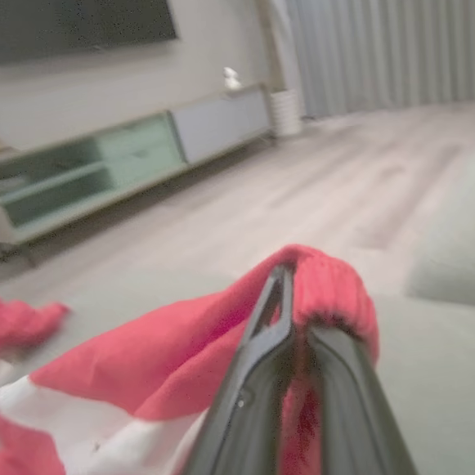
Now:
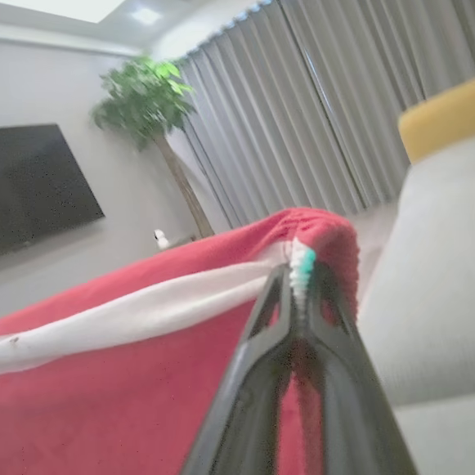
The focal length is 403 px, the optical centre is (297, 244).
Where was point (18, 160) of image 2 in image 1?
out of view
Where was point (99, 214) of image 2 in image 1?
[174, 35]
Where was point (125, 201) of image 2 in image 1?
[202, 26]
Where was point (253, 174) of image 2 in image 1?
[343, 30]
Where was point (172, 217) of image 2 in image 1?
[246, 58]
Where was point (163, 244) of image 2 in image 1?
[232, 84]
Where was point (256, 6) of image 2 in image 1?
out of view
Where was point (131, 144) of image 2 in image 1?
out of view
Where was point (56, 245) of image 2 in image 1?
[126, 58]
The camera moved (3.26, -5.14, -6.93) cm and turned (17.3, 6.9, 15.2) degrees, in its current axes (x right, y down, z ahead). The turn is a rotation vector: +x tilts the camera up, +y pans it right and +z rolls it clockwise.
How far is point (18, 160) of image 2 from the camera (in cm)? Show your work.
Same point in image 1: out of view, so can't triangulate
Depth by eye: about 237.9 cm
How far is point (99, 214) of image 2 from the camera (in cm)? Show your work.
Same point in image 1: (174, 35)
Lens distortion: small
With the camera's turn undone = (174, 35) rotated by (-17.3, -6.9, -15.2) degrees = (99, 207)
Disparity in y = 207 - 214 = -7 px, too small to triangulate
Depth by eye: about 277.1 cm
